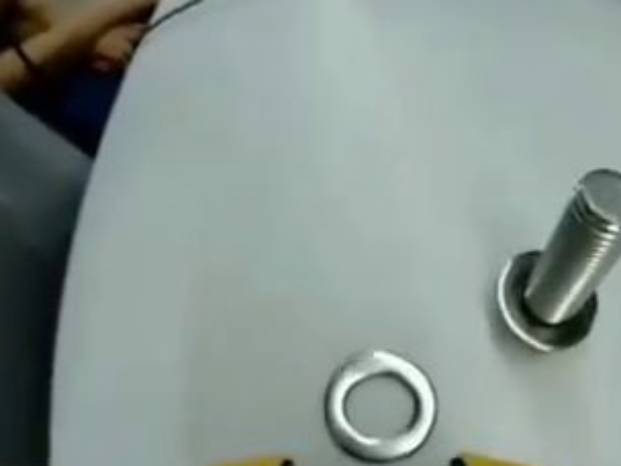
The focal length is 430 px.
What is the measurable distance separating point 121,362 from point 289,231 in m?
0.09

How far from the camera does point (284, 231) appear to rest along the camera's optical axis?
175 mm

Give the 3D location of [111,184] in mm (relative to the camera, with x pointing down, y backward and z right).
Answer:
(-27, -214, -107)

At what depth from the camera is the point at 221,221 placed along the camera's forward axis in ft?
0.60

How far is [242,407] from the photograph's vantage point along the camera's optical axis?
5.36 inches

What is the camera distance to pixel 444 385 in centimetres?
12.9

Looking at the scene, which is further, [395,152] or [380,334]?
[395,152]

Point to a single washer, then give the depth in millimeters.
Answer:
[380, 407], 128 millimeters

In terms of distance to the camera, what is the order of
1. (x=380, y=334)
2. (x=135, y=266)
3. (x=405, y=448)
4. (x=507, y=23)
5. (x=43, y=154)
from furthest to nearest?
(x=507, y=23)
(x=43, y=154)
(x=135, y=266)
(x=380, y=334)
(x=405, y=448)

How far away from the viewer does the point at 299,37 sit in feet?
0.87

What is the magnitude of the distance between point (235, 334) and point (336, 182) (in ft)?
0.25

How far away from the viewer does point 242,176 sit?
19.8 centimetres

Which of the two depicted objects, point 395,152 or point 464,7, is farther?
point 464,7

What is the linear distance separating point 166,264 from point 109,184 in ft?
0.24

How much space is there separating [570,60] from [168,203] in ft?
0.81

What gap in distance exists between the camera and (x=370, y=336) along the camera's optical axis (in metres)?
0.14

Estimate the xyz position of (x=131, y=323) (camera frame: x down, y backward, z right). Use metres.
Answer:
(0.035, -0.163, -0.073)

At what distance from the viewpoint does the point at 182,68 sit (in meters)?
0.27
